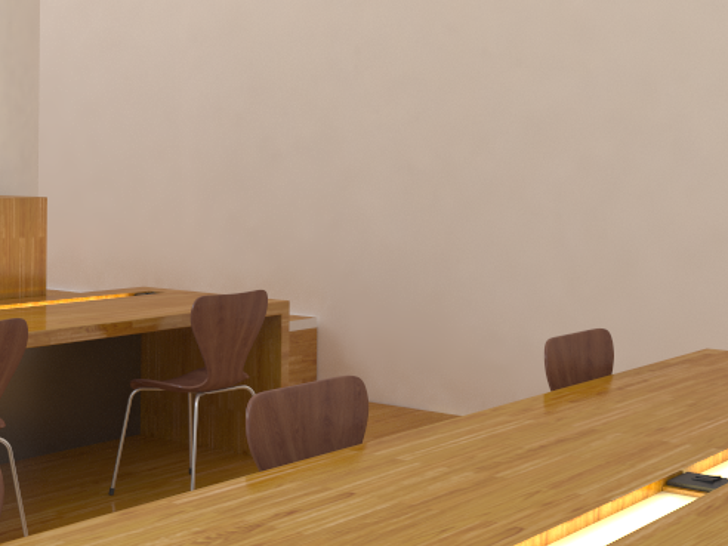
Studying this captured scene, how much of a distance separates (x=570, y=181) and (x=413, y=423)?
1241mm

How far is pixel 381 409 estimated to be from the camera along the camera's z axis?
6140mm

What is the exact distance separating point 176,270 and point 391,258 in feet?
4.45

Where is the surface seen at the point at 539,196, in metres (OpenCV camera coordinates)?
(0.75, -0.34, 5.77)

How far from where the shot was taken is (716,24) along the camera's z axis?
5.30 metres

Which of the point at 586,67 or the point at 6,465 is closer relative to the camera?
the point at 6,465

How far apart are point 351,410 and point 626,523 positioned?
2.43ft

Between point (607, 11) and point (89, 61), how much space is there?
10.1 ft

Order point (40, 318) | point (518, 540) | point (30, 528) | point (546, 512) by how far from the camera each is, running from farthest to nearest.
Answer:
point (40, 318), point (30, 528), point (546, 512), point (518, 540)

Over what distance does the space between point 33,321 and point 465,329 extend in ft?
7.87

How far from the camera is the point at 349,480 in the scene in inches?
86.6

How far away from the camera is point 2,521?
4.04m

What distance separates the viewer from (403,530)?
6.29 feet

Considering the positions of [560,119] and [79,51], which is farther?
[79,51]

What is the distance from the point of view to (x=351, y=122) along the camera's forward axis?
6.29m

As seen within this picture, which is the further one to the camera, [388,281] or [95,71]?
[95,71]

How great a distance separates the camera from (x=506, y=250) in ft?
19.3

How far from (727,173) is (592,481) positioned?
3.32 metres

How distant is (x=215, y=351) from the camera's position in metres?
4.29

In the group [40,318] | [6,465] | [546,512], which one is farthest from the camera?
[6,465]

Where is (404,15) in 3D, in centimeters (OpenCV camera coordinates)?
(19, -120, 609)

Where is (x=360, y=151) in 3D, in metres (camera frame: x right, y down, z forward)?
(-0.02, -0.58, 6.27)

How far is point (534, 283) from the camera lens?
19.1 ft
